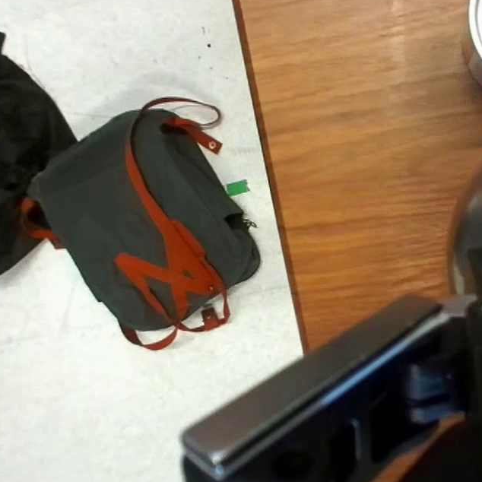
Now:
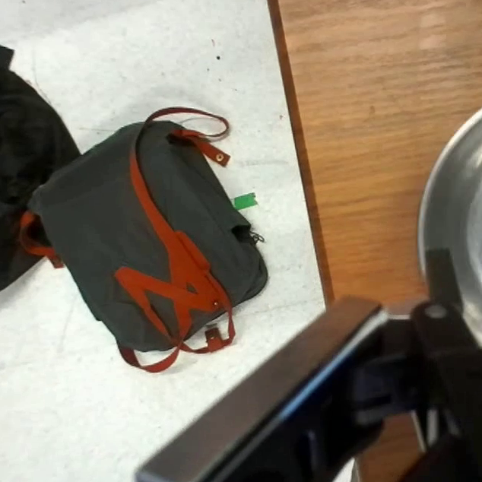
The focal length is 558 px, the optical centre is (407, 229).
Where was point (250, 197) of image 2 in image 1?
[242, 184]
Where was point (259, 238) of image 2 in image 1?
[251, 224]
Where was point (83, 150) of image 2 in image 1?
[78, 136]
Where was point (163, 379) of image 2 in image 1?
[163, 354]
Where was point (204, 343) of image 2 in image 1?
[201, 322]
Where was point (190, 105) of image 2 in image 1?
[182, 93]
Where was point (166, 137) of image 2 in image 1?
[159, 127]
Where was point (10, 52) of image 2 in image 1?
[1, 36]
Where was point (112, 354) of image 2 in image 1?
[114, 330]
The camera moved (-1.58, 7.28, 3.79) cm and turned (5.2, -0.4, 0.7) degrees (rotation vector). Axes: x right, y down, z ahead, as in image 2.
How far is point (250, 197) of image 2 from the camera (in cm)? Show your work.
Same point in image 1: (242, 184)
Lens distortion: small
Without the rotation = (242, 184) rotated by (-5.2, 0.4, -0.7) degrees = (246, 237)
Shift in y = 237 - 197 = 40 px
Pixels from centre = 237 - 229 = 8 px
Depth = (focal length * move down - pixels from centre * move ahead) / shift = (558 * 7.28 - 8 * 3.79) / 40 = (4062.24 - 30.32) / 40 = 4031.92 / 40 = 100.8 cm
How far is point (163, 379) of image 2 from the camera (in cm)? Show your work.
Same point in image 1: (163, 354)
Lens distortion: small
Without the rotation = (163, 354) rotated by (-5.2, 0.4, -0.7) degrees = (163, 411)
Shift in y = 411 - 379 = 32 px
Pixels from centre = 411 - 229 = 182 px
Depth = (focal length * move down - pixels from centre * move ahead) / shift = (558 * 7.28 - 182 * 3.79) / 32 = (4062.24 - 689.78) / 32 = 3372.46 / 32 = 105.4 cm
